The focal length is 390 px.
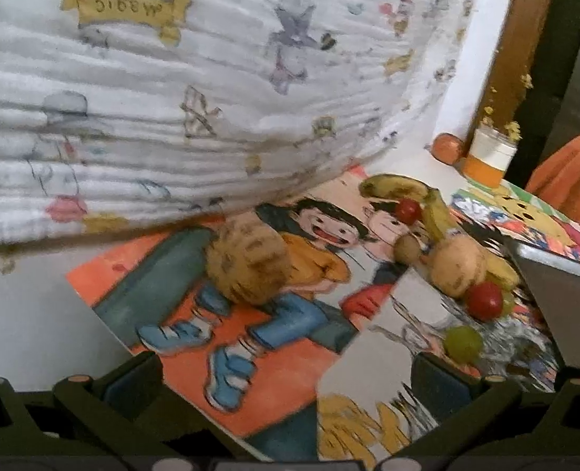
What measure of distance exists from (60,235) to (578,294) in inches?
20.75

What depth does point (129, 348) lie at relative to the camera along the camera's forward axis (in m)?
0.19

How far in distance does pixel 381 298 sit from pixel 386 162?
1.158ft

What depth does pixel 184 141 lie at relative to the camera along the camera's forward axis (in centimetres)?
21.3

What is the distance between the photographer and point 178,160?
0.22m

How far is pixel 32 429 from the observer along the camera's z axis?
0.195 ft

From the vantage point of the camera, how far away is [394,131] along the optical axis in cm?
48.9

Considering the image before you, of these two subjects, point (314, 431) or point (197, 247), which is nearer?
point (314, 431)

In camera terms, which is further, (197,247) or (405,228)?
(405,228)

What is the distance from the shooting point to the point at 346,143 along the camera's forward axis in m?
0.38

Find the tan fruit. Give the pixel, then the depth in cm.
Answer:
(249,265), 21.4 cm

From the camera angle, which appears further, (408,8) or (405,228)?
(405,228)

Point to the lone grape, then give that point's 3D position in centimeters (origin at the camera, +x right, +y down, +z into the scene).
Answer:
[463, 344], at (11.7, 7.1, 23.6)

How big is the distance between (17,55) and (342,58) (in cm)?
24.0

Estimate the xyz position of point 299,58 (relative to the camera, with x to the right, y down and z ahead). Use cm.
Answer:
(0.7, -12.4, 25.3)

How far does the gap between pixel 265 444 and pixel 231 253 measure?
105mm

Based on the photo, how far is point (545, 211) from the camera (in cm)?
64.2

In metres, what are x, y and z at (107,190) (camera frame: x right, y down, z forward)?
(-0.098, -0.025, 0.194)

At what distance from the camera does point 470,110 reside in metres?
0.72
